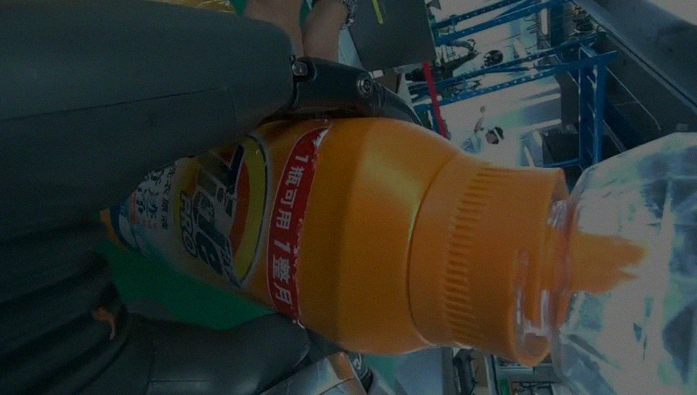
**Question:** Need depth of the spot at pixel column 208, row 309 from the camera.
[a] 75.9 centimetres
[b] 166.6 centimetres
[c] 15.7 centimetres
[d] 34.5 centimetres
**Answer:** [d] 34.5 centimetres

